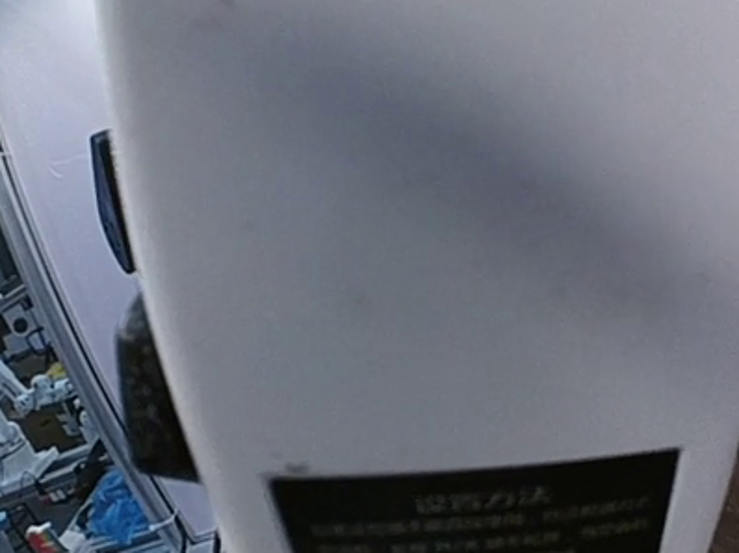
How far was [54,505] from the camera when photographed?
1.14m

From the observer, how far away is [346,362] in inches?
2.00

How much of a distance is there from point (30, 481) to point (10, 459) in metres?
0.07

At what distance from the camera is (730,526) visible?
0.41 metres

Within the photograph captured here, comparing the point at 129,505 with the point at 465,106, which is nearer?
the point at 465,106

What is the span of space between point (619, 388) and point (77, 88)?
2.356 ft

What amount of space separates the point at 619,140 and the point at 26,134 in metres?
0.75

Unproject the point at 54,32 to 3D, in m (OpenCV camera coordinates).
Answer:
(-0.366, -0.269, 0.623)

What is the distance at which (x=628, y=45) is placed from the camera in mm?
40

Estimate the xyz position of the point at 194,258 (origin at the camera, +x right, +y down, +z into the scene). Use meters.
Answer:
(-0.014, -0.001, 0.048)

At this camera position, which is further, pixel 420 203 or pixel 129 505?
pixel 129 505

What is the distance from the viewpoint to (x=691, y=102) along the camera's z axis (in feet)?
0.14

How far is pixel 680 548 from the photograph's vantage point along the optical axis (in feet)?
0.19

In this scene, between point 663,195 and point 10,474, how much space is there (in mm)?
1412

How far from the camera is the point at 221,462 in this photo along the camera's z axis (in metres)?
0.06

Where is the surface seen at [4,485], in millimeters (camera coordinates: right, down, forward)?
(-777, 430, 1131)

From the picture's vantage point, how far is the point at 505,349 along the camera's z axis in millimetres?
50

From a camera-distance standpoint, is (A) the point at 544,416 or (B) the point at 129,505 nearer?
(A) the point at 544,416

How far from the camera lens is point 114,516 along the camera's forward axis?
2.621 ft

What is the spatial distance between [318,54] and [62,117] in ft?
2.34

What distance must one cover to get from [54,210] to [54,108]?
0.375 feet
